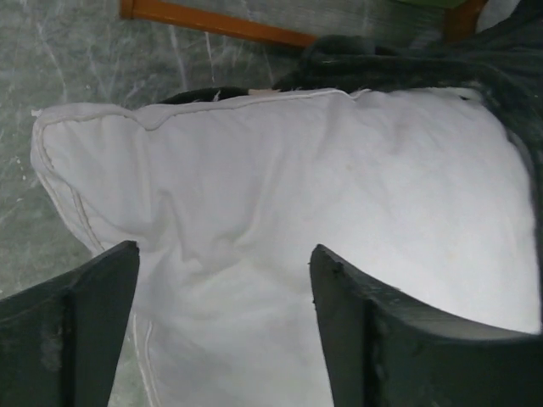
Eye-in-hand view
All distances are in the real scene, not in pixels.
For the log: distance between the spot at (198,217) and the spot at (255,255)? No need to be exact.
34mm.

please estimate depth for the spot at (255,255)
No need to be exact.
185mm.

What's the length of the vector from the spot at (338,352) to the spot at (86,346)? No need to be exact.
71mm.

